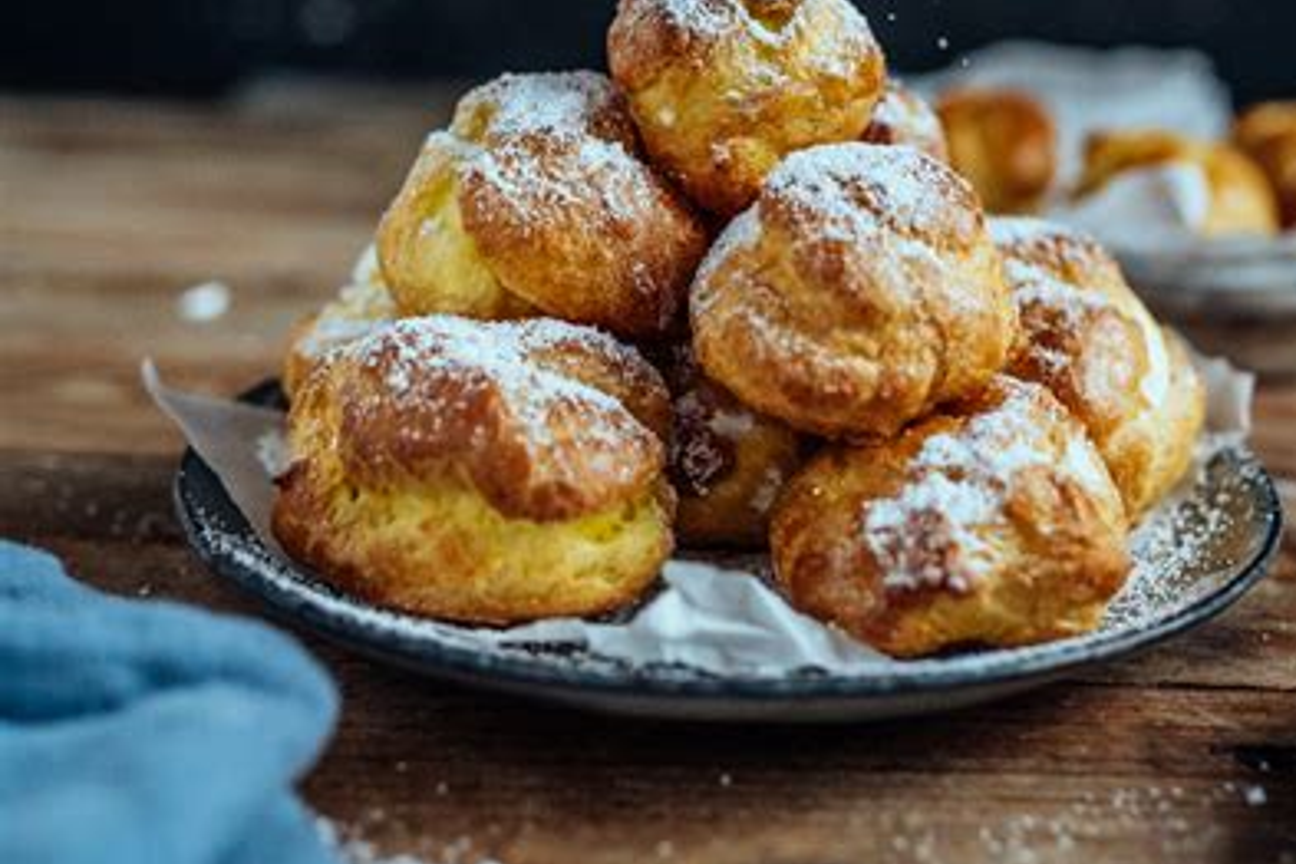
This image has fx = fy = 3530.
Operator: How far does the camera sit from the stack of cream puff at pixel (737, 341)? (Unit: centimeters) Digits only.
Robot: 63.0
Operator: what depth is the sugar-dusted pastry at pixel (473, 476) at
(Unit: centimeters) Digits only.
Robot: 61.3
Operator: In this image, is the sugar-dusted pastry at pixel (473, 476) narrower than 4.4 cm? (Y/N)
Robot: N
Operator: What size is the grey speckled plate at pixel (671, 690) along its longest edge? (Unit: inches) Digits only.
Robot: 7.1
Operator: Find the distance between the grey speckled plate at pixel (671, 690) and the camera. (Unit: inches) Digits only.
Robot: 23.2
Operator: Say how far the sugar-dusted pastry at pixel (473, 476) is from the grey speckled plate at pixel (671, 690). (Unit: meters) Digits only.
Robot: 0.054
